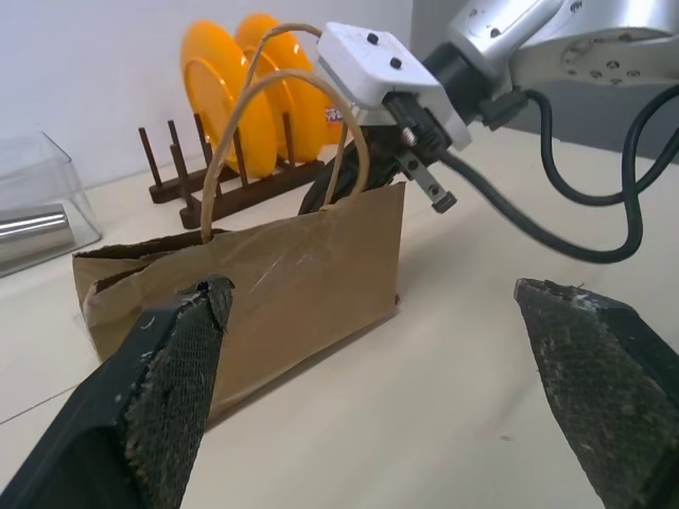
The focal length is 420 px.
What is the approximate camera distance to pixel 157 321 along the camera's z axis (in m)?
0.073

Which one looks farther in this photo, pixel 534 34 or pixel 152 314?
pixel 534 34

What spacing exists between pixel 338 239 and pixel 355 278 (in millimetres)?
37

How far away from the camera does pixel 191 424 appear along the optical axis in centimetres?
7.7

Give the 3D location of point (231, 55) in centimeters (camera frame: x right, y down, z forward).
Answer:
(-11.6, -21.6, 45.1)

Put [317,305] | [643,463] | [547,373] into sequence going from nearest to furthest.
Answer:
[643,463], [547,373], [317,305]

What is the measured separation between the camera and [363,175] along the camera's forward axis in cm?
24.1

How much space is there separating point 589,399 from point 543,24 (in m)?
0.232

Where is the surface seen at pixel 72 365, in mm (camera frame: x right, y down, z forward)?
(-199, 81, 312)

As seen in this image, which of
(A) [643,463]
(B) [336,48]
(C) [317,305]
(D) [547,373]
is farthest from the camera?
(C) [317,305]

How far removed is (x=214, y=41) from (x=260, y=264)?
34.0 cm

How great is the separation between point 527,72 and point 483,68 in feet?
0.102

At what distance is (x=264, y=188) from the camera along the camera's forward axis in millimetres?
517

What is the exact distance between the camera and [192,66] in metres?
0.523

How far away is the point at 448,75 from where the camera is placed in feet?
0.820

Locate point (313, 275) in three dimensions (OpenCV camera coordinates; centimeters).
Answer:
(-1.6, 1.2, 26.1)

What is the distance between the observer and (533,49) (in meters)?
0.238

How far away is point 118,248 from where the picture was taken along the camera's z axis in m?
0.207

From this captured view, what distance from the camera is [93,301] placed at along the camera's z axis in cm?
19.1

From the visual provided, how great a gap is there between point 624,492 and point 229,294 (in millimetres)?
87

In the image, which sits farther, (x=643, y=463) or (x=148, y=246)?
(x=148, y=246)

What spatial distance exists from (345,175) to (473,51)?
0.103m
